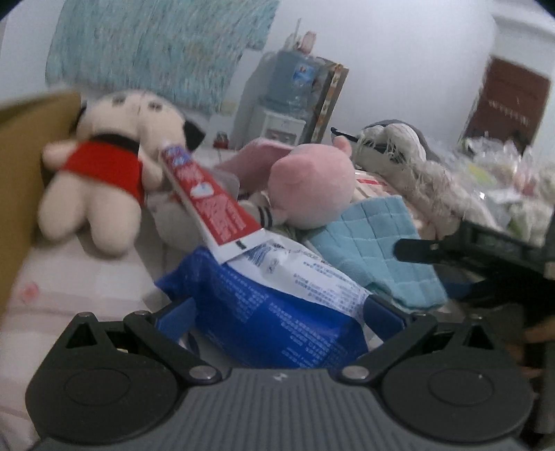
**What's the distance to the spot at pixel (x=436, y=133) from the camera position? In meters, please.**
1.881

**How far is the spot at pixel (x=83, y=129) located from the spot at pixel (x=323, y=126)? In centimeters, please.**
164.2

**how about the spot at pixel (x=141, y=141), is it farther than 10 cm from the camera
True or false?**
true

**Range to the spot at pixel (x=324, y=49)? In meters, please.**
1.409

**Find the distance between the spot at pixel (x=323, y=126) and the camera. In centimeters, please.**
162.6

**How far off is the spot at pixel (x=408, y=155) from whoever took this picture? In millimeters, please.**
437

